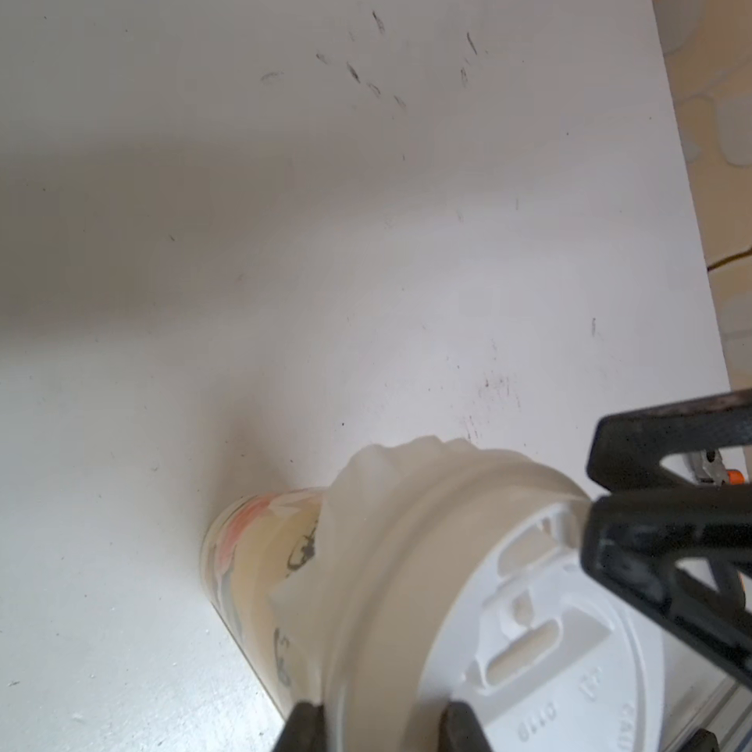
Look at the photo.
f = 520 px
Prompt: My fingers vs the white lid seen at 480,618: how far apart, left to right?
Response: right: 0.018 meters

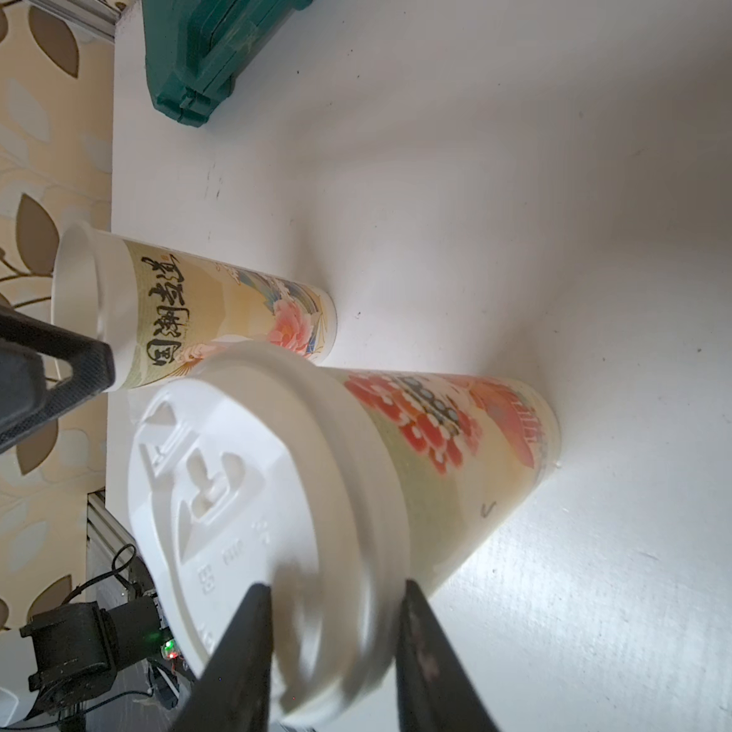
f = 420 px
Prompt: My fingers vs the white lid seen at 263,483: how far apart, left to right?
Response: left: 0.014 meters

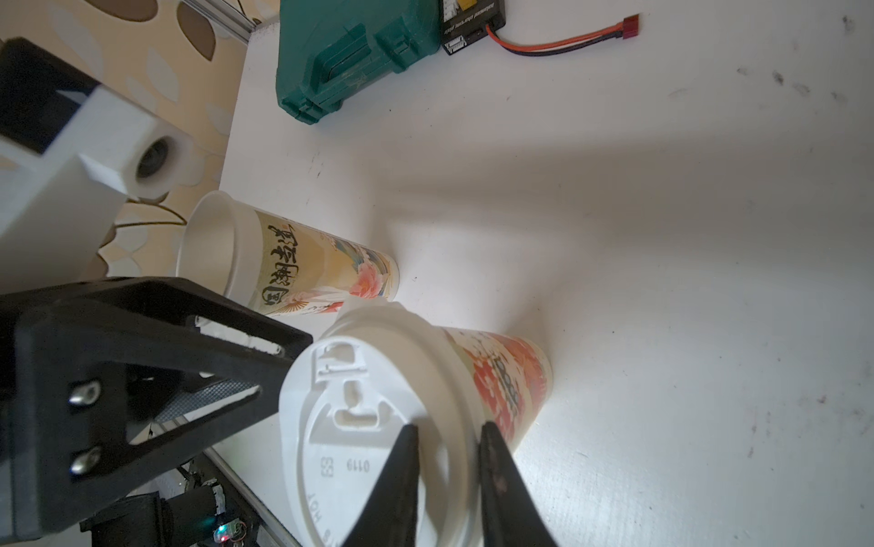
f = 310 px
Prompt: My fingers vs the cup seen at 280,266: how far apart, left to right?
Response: left: 0.118 meters

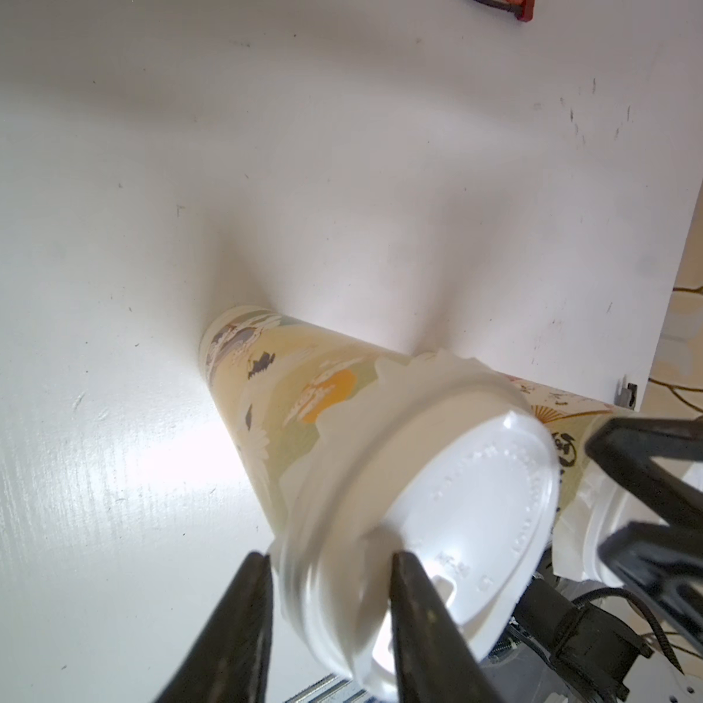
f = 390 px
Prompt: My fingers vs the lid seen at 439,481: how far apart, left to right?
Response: right: 0.026 meters

